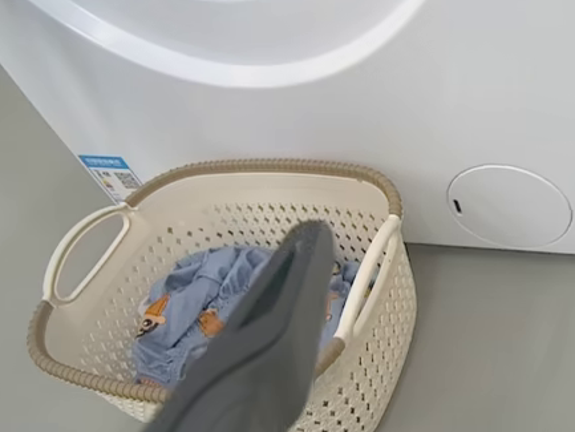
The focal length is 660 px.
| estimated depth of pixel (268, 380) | 9 cm |
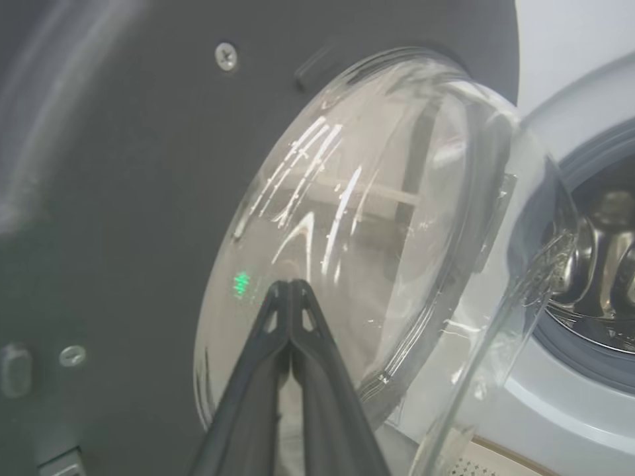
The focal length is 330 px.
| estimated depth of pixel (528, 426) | 47 cm |
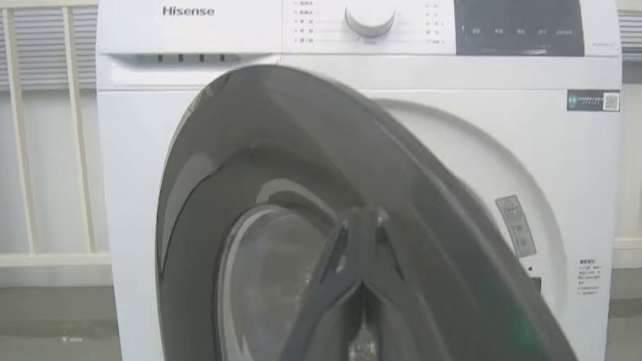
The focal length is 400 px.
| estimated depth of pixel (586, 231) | 46 cm |
